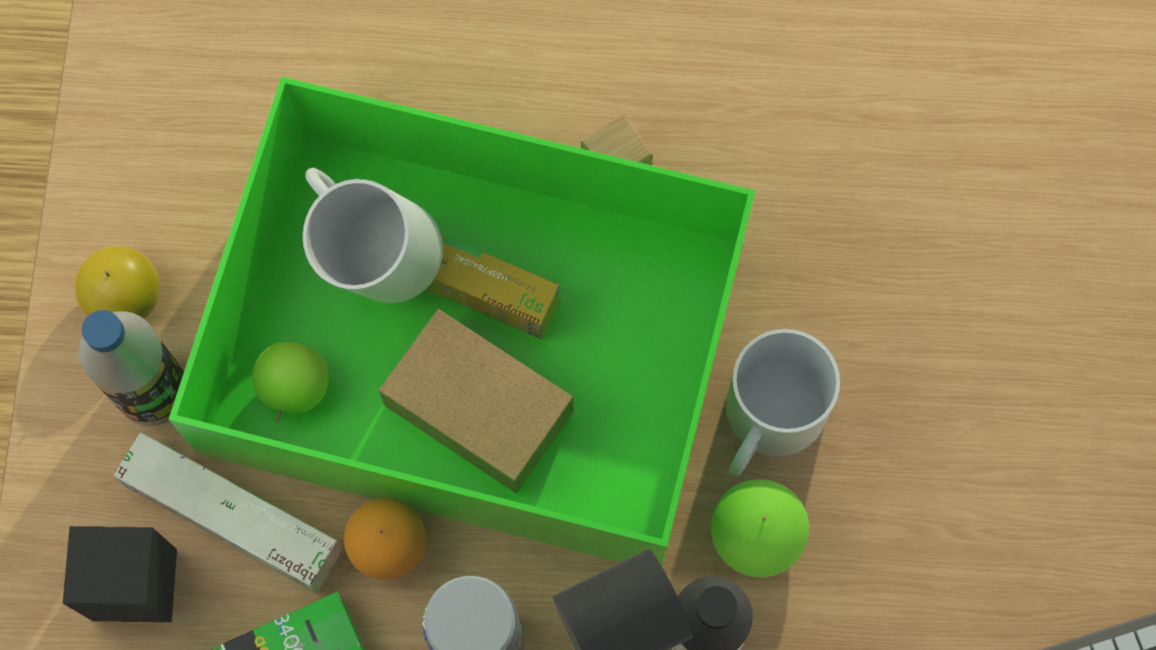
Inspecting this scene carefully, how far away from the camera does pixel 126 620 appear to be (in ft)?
5.275

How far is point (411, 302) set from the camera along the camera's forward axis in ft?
5.544

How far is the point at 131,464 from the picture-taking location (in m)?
1.611

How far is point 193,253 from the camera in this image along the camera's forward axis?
170.6 cm

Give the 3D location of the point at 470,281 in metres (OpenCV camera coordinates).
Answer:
(-0.089, -0.037, 1.648)

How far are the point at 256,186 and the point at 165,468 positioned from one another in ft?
0.791

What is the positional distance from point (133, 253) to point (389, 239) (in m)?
0.215

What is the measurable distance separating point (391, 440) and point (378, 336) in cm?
9.2

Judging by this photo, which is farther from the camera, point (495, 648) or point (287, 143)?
point (287, 143)

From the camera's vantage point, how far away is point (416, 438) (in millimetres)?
1656

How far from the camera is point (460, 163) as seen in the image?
66.84 inches

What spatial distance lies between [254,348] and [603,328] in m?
0.298

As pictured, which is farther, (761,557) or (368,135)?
(368,135)

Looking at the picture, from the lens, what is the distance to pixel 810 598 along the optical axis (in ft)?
5.312

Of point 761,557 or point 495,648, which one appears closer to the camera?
point 495,648

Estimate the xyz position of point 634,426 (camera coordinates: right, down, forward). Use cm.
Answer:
(4.7, 8.5, 165.8)

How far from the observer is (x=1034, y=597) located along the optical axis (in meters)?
1.618
